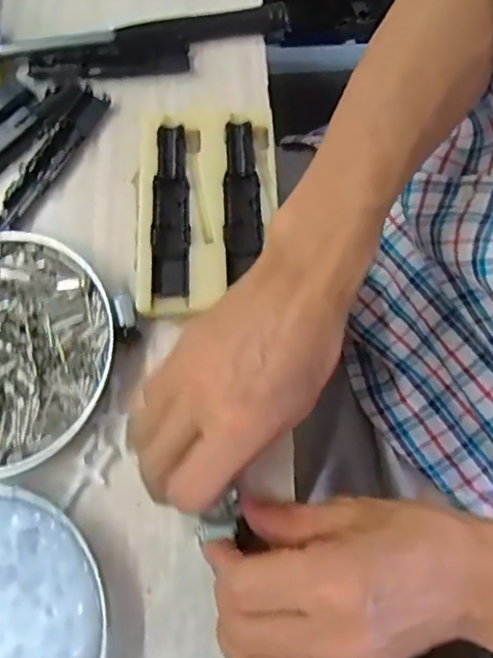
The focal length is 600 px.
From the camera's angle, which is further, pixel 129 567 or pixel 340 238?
pixel 129 567

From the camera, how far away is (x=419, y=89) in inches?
11.49

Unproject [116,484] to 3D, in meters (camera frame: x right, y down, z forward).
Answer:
(-0.074, 0.082, 0.364)

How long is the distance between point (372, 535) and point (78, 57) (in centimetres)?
36.3

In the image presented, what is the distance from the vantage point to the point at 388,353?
48.2 cm

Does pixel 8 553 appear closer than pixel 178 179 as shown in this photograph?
Yes

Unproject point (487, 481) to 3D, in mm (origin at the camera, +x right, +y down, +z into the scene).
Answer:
(171, 101, 466)

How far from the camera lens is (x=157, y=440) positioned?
313 mm

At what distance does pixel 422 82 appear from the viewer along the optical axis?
0.954ft

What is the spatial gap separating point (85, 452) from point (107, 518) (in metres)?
0.037

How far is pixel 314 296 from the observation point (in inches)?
11.80

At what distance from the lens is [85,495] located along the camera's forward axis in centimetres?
36.4

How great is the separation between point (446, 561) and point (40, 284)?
10.34 inches

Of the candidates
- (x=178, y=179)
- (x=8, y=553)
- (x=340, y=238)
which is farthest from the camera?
(x=178, y=179)

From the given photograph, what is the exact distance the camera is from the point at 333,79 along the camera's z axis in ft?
1.867

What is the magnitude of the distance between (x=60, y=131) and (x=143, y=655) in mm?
317

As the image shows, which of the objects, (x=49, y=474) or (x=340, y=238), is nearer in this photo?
(x=340, y=238)

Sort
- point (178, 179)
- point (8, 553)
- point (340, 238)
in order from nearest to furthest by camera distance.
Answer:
point (340, 238), point (8, 553), point (178, 179)

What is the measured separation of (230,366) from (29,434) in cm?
13.1

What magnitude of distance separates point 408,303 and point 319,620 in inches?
9.69

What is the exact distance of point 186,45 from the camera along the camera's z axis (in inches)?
16.47

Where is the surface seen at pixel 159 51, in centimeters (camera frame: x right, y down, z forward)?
(-6.7, -21.0, 41.9)

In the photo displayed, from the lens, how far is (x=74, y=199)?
399mm
